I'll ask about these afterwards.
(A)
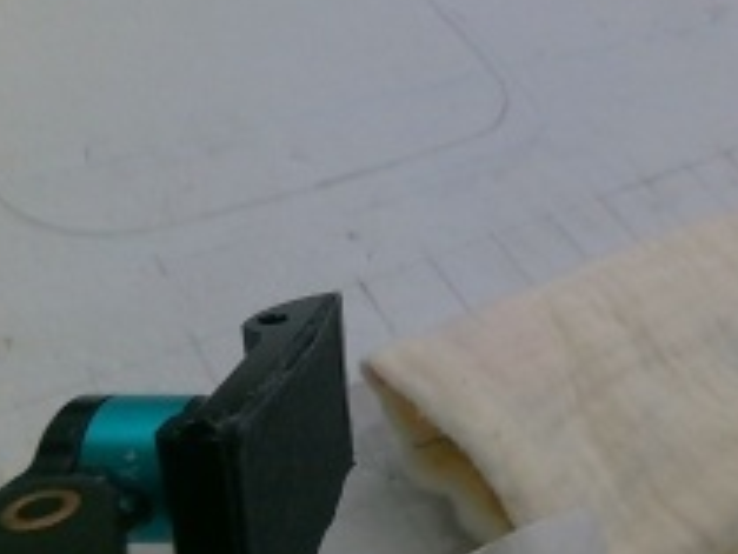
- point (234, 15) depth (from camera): 24.8 cm
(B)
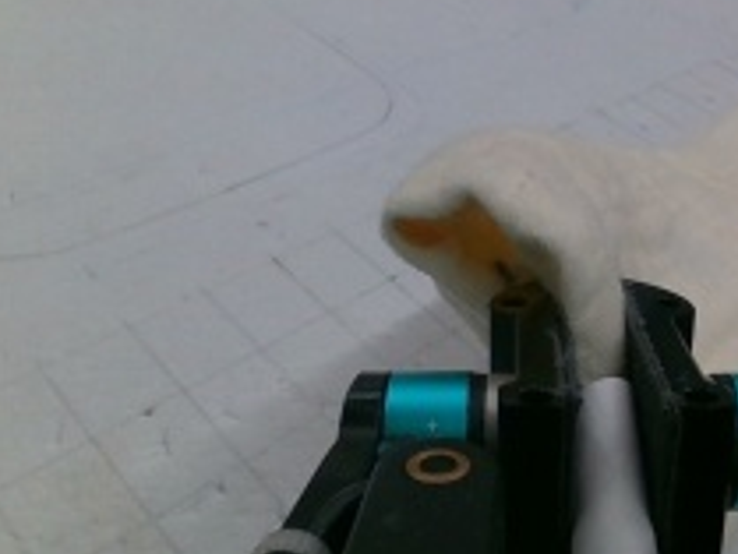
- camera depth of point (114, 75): 27.7 cm
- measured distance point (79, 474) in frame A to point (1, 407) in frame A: 8.6 cm
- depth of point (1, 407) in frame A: 15.6 cm
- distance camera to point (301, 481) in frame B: 16.2 cm
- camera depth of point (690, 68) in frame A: 27.3 cm
